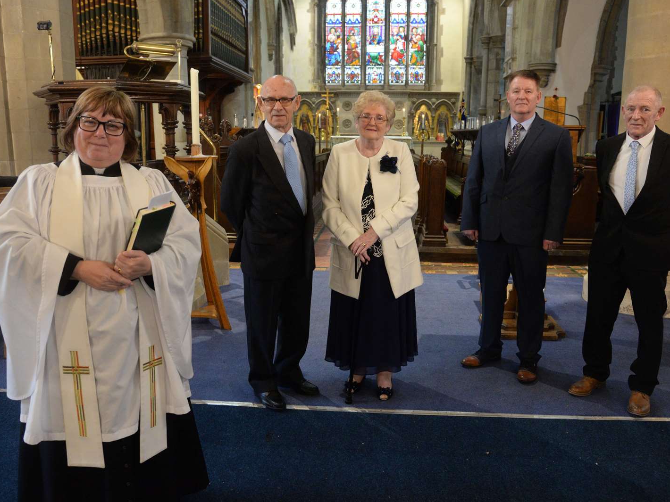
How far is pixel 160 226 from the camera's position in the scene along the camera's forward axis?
5.48 ft

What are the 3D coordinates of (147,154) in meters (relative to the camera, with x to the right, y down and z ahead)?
(-2.10, -1.08, 6.60)

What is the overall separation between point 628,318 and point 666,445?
1899 mm

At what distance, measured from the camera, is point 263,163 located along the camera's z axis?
2.57m

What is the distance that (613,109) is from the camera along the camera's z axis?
10.5m

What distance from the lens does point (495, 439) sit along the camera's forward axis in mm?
2510

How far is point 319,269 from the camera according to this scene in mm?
5588

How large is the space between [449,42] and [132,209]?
18220 millimetres

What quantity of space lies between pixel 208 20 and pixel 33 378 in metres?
7.21

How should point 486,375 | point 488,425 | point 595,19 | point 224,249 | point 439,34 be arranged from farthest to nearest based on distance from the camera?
point 439,34, point 595,19, point 224,249, point 486,375, point 488,425

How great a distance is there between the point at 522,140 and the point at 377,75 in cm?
1665

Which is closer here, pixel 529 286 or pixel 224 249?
pixel 529 286

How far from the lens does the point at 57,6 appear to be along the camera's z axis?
16.2ft

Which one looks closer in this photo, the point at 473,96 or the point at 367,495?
the point at 367,495

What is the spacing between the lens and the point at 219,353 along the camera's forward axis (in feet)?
11.5

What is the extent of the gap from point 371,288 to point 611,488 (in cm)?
126

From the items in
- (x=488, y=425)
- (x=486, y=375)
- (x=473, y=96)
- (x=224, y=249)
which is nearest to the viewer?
(x=488, y=425)

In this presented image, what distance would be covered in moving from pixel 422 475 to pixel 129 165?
5.05ft

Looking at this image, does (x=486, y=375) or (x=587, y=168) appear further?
(x=587, y=168)

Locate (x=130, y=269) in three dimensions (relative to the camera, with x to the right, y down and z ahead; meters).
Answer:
(-0.57, 0.05, 1.63)

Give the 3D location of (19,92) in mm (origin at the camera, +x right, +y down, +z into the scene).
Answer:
(-2618, -1318, 4892)

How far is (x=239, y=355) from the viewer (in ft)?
11.4

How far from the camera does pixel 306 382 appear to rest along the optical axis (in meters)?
2.97
